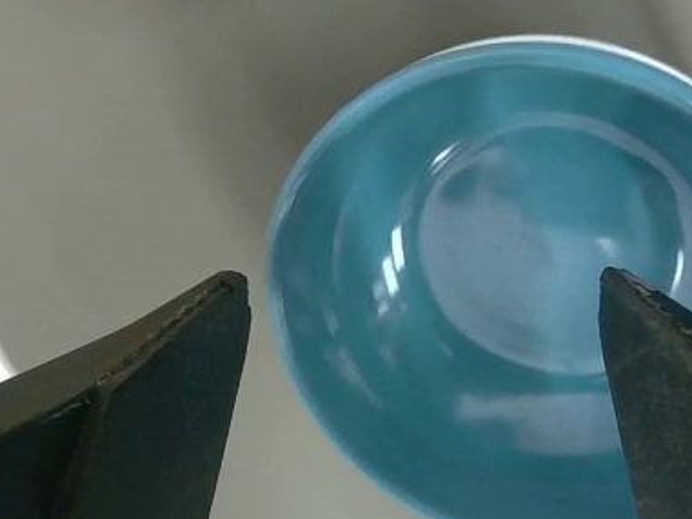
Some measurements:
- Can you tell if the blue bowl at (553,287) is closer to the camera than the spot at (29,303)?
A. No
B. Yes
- B
